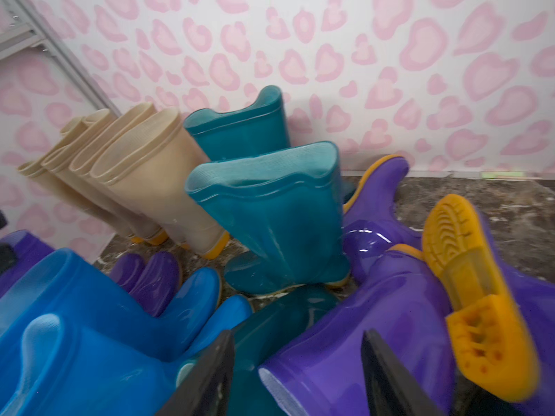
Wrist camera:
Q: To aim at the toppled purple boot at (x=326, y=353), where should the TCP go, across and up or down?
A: Right 2.9 cm, down 13.2 cm
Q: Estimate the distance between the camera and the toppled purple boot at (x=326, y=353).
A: ~22.8 cm
